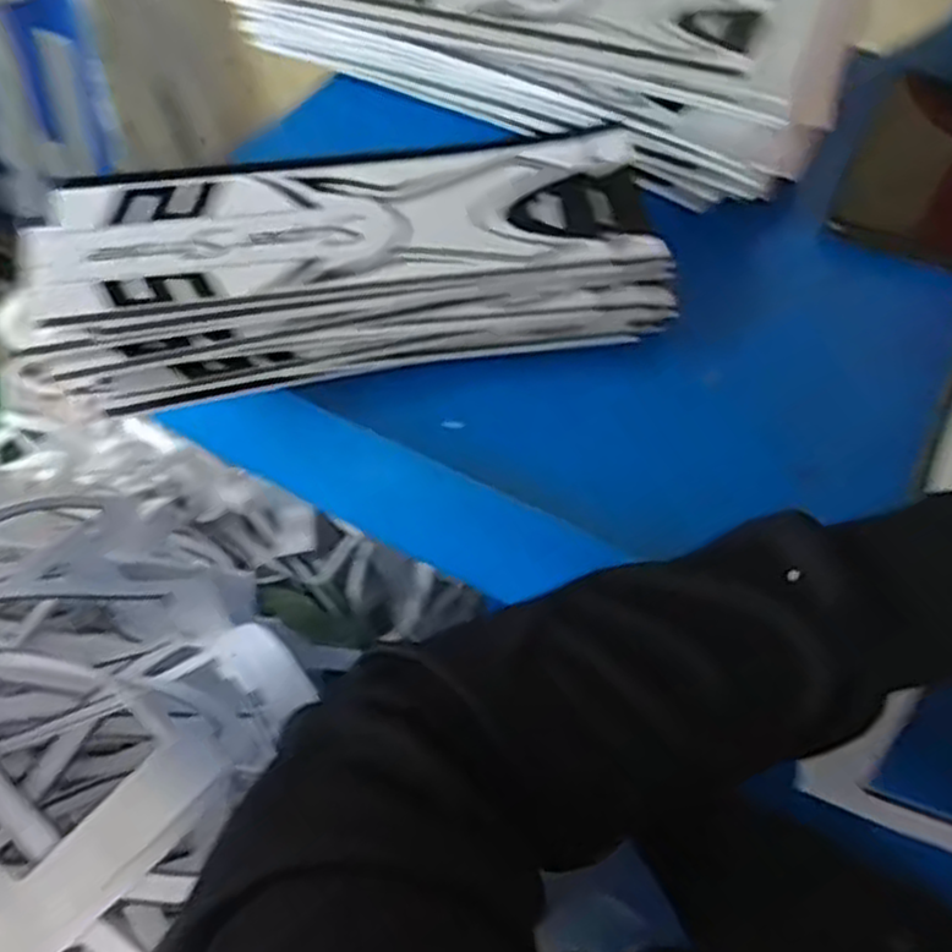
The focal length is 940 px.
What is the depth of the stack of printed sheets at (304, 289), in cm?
46.0
